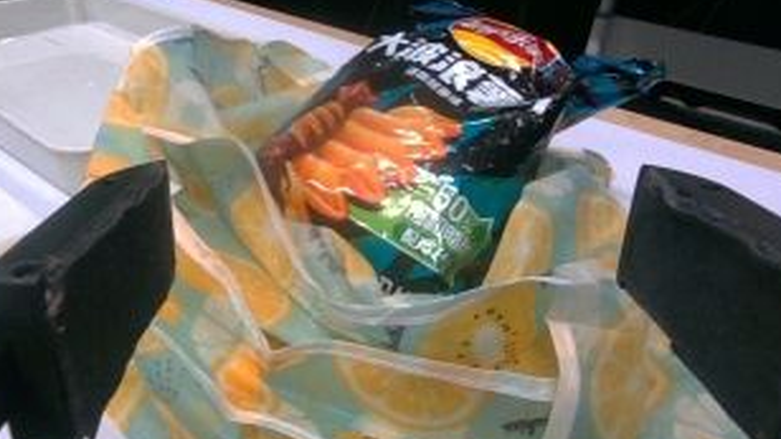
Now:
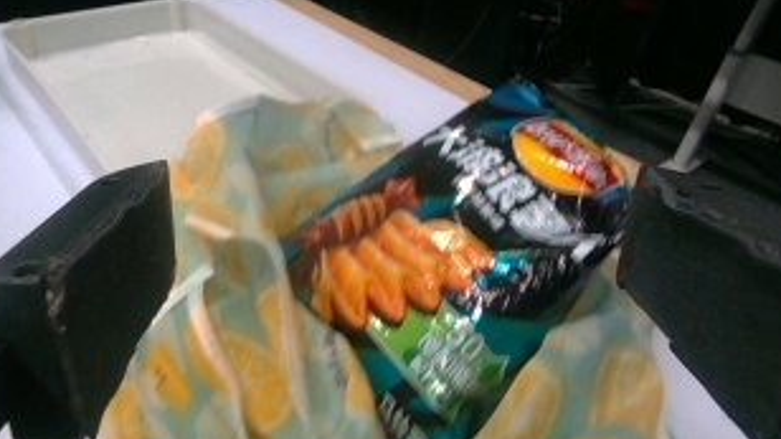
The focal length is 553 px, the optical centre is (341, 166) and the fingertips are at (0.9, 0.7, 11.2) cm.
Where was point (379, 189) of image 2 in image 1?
[331, 97]
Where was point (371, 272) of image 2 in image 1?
[342, 167]
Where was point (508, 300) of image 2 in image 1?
[483, 159]
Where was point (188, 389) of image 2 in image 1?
[178, 304]
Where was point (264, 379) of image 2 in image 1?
[254, 285]
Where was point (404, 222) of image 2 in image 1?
[366, 116]
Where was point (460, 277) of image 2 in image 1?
[433, 148]
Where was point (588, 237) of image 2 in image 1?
[541, 99]
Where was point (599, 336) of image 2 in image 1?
[570, 183]
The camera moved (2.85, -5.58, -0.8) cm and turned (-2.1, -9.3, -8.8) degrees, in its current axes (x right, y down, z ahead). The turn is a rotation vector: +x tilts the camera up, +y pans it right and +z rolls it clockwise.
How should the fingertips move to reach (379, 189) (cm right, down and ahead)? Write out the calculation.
Same point in image 1: (331, 97)
Lens distortion: small
With the camera's turn undone = (331, 97) rotated by (2.1, 9.3, 8.8) degrees = (434, 82)
Disparity in y = 82 - 189 = -107 px
Pixels from centre = 82 - 166 = -84 px
Depth = (focal length * move down - pixels from centre * move ahead) / disparity = (553 * (-5.58) - (-84) * (-0.8)) / (-107) = (-3085.74 - 67.2) / (-107) = -3152.94 / (-107) = 29.5 cm
Right of the camera = (x - centre x) * depth / focal length = (379 - 341) * 29.5 / 553 = 2.0 cm
Down from the camera = (y - centre y) * depth / focal length = (189 - 166) * 29.5 / 553 = 1.2 cm
Offset = (right, down, depth) - fingertips = (2.0, 1.2, 29.5) - (0.9, 0.7, 11.2) = (1.1, 0.5, 18.3) cm
Would closing now pinch that exact spot? no
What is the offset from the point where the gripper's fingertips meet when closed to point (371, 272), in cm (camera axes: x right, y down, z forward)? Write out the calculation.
Same point in image 1: (342, 167)
Lens distortion: small
With the camera's turn undone = (342, 167) rotated by (2.1, 9.3, 8.8) degrees = (434, 154)
Disparity in y = 154 - 272 = -118 px
Pixels from centre = 154 - 166 = -12 px
Depth = (focal length * move down - pixels from centre * move ahead) / disparity = (553 * (-5.58) - (-12) * (-0.8)) / (-118) = (-3085.74 - 9.6) / (-118) = -3095.34 / (-118) = 26.2 cm
Right of the camera = (x - centre x) * depth / focal length = (371 - 341) * 26.2 / 553 = 1.4 cm
Down from the camera = (y - centre y) * depth / focal length = (272 - 166) * 26.2 / 553 = 5.0 cm
Offset = (right, down, depth) - fingertips = (1.4, 5.0, 26.2) - (0.9, 0.7, 11.2) = (0.5, 4.3, 15.0) cm
Would closing now pinch that exact spot? no
